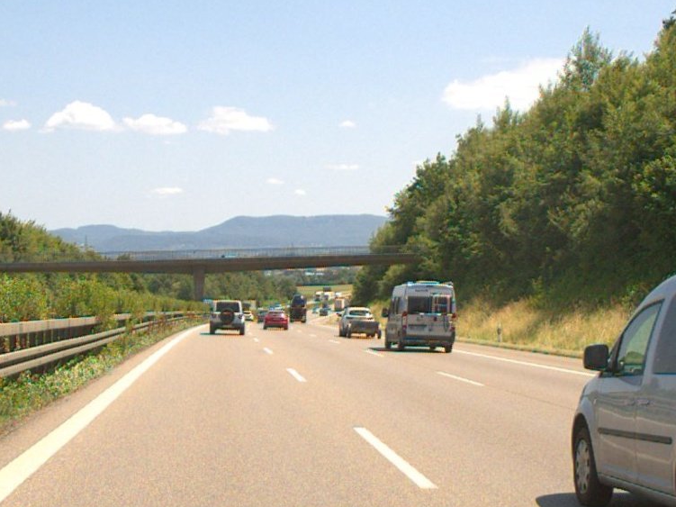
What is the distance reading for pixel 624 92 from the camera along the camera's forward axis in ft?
254

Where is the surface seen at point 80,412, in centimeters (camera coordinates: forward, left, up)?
(1948, 349, -206)

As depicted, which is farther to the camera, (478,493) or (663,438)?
(478,493)

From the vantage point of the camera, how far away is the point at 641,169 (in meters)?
72.3

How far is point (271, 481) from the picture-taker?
12.5m

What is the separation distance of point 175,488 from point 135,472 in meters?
1.30

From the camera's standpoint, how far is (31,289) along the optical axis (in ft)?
127

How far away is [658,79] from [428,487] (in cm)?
6677

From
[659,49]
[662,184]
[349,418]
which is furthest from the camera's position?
[659,49]

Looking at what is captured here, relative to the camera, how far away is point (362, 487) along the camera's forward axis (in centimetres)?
1224

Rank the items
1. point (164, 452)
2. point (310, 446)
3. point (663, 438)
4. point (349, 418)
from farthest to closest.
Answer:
point (349, 418)
point (310, 446)
point (164, 452)
point (663, 438)

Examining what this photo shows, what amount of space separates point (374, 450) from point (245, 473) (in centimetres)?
282

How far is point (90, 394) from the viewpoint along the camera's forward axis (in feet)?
78.0

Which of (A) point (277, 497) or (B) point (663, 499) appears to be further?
(A) point (277, 497)

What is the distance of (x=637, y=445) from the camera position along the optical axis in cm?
1051

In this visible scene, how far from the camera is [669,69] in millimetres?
75815

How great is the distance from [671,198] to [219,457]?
55.7 m

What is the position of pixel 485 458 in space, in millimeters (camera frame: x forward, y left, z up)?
(14973, -1506, -2005)

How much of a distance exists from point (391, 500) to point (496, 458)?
3.76 m

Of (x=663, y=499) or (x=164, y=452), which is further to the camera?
(x=164, y=452)

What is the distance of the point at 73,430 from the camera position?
55.7 feet

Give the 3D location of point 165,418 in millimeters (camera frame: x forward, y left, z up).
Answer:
(19071, 2286, -2079)

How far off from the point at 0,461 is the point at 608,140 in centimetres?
6573
